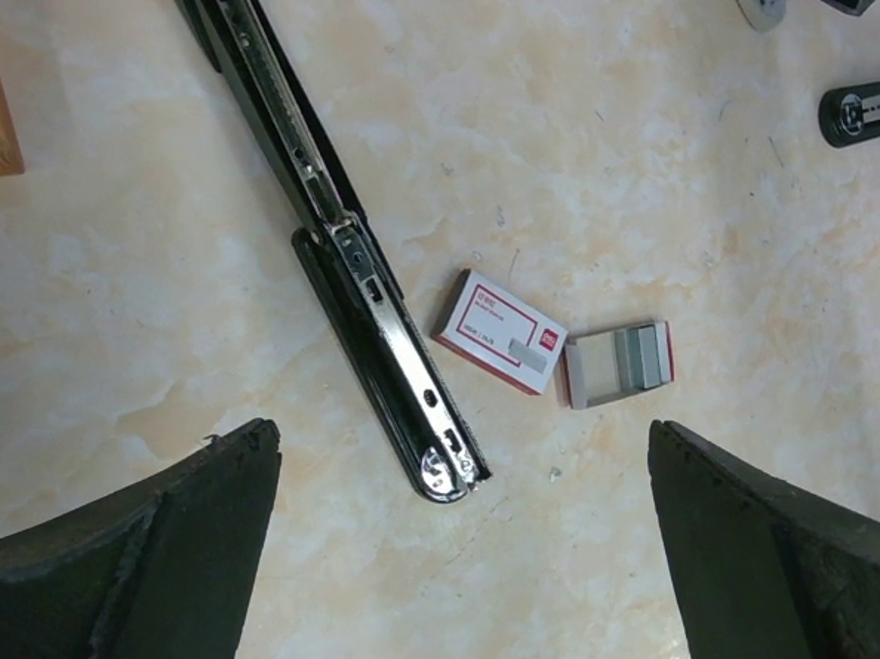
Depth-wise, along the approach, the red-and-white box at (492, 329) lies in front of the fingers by 139 mm.
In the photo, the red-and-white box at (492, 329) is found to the right of the gripper.
